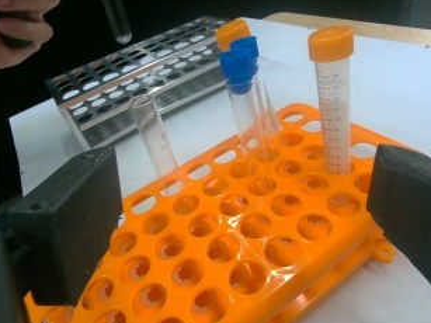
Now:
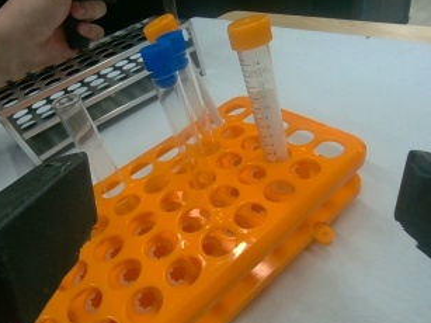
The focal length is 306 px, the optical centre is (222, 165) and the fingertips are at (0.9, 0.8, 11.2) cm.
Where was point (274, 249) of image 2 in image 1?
[335, 265]
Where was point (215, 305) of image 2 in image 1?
[275, 316]
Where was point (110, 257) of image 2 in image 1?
[170, 255]
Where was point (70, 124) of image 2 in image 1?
[141, 124]
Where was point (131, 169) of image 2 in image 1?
[188, 168]
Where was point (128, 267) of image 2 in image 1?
[184, 266]
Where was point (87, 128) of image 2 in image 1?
[155, 128]
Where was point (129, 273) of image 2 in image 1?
[184, 271]
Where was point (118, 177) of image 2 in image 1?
[177, 176]
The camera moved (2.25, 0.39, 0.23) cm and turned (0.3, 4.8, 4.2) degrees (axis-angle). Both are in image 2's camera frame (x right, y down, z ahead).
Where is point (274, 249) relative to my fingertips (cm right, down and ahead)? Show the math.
Match in image 1: (335, 265)
Lens distortion: small
Corrected for the turn = (335, 265) rotated by (-0.3, -4.8, -4.2) degrees = (314, 257)
Disparity in x = 314 - 274 = 40 px
Pixels from centre = 314 - 222 = 92 px
Depth = (focal length * move right - pixels from centre * move ahead) / disparity = (306 * 2.25 - 92 * 0.23) / 40 = (688.5 - 21.16) / 40 = 667.34 / 40 = 16.7 cm
Right of the camera = (x - centre x) * depth / focal length = (274 - 222) * 16.7 / 306 = 2.8 cm
Down from the camera = (y - centre y) * depth / focal length = (249 - 165) * 16.7 / 306 = 4.6 cm
From the fingertips = (right, down, depth) - fingertips = (2.8, 4.6, 16.7) - (0.9, 0.8, 11.2) = (1.9, 3.8, 5.5) cm
Between the fingers? no
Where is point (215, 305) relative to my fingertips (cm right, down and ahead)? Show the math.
Match in image 1: (275, 316)
Lens distortion: small
Corrected for the turn = (275, 316) rotated by (-0.3, -4.8, -4.2) degrees = (260, 313)
Disparity in x = 260 - 215 = 45 px
Pixels from centre = 260 - 222 = 38 px
Depth = (focal length * move right - pixels from centre * move ahead) / disparity = (306 * 2.25 - 38 * 0.23) / 45 = (688.5 - 8.74) / 45 = 679.76 / 45 = 15.1 cm
Right of the camera = (x - centre x) * depth / focal length = (215 - 222) * 15.1 / 306 = -0.3 cm
Down from the camera = (y - centre y) * depth / focal length = (305 - 165) * 15.1 / 306 = 6.9 cm
From the fingertips = (right, down, depth) - fingertips = (-0.3, 6.9, 15.1) - (0.9, 0.8, 11.2) = (-1.2, 6.1, 3.9) cm
Between the fingers? no
